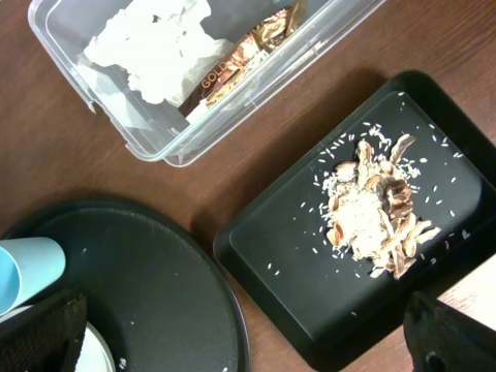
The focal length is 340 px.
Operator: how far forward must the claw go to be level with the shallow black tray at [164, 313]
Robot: 22.5 cm.
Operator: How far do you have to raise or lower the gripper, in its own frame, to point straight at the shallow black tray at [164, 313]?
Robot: Down: 23.2 cm.
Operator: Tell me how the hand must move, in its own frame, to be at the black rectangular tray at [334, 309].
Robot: Right: 9.9 cm, down: 20.7 cm, forward: 20.7 cm.
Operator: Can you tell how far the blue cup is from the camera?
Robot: 37.1 cm.
